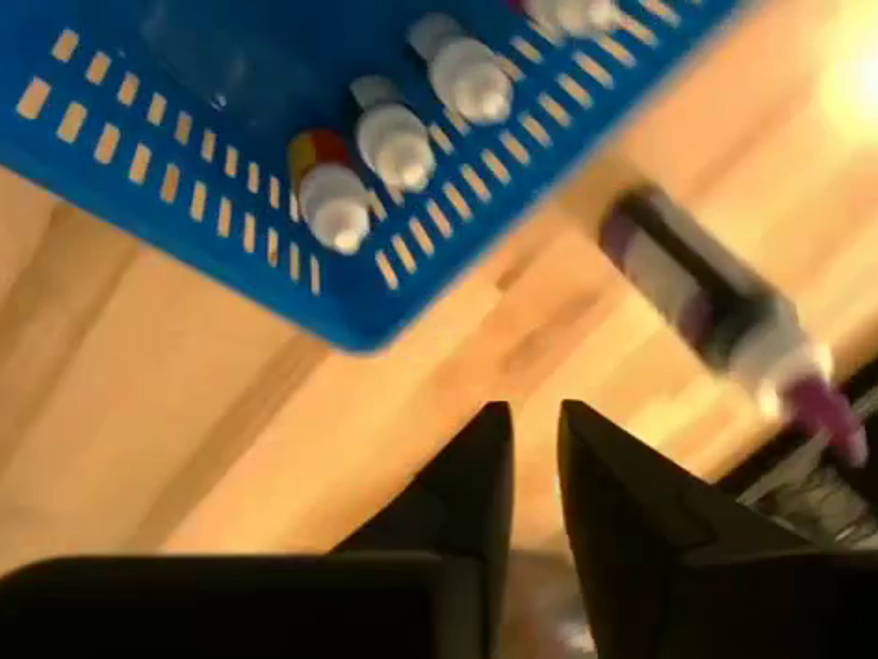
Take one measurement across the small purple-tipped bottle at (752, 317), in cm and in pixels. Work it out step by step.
Actual size ≈ 3.1 cm
Opposite edges: (711, 366), (775, 291)
Size in the image = √((775 - 711)² + (366 - 291)²) = 99 px
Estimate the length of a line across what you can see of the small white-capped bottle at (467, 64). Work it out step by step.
Actual size ≈ 1.6 cm
Opposite edges: (437, 95), (485, 47)
Size in the image = √((485 - 437)² + (95 - 47)²) = 68 px
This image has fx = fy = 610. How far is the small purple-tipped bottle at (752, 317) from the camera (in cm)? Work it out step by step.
Distance = focal length × actual size / size in the image = 610 × 3.1 / 99 = 19.1 cm
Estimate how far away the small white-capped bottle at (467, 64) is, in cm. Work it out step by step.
Distance = focal length × actual size / size in the image = 610 × 1.6 / 68 = 14.4 cm
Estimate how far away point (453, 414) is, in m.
0.28
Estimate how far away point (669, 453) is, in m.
0.38
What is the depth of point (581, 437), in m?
0.09
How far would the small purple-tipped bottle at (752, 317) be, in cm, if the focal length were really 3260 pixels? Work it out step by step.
Distance = focal length × actual size / size in the image = 3260 × 3.1 / 99 = 102.1 cm
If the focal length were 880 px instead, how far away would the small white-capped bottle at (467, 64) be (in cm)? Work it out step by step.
Distance = focal length × actual size / size in the image = 880 × 1.6 / 68 = 20.7 cm
